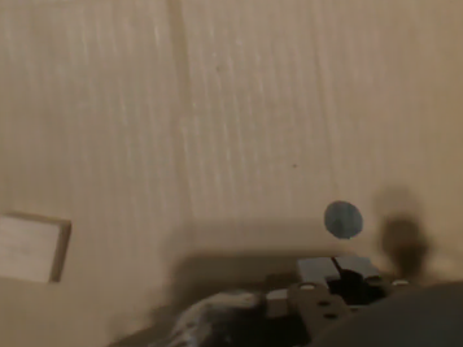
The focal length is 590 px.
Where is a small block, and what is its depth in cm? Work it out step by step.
Pixel: (31, 237)
Opposite edges: (24, 280), (34, 216)
Size in pixels = sqrt((34 - 24)^2 + (280 - 216)^2) = 65 px
Real size ≈ 3.5 cm
Depth = focal length * real size / size in pixels = 590 * 3.5 / 65 = 31.8 cm
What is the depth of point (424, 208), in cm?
33.7
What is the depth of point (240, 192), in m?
0.332
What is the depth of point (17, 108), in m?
0.324
